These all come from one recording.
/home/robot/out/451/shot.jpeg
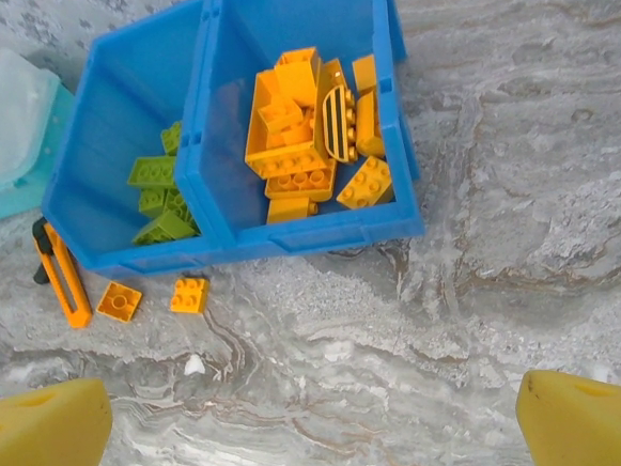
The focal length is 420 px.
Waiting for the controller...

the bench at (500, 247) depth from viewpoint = 30.5 cm
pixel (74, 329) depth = 43.8 cm
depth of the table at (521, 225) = 30.5 cm
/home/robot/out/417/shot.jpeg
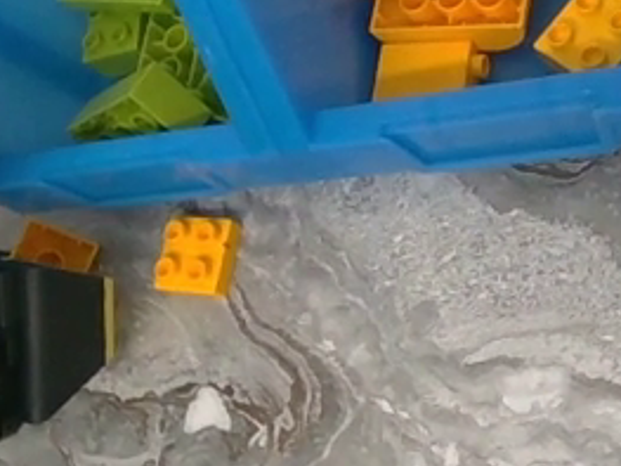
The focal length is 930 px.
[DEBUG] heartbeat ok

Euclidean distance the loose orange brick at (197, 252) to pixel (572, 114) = 17.5 cm
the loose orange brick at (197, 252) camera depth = 39.2 cm
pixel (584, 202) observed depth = 32.4 cm
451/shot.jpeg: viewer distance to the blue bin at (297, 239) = 31.7 cm
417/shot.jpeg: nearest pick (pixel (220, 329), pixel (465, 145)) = pixel (465, 145)
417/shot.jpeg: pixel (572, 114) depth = 28.2 cm
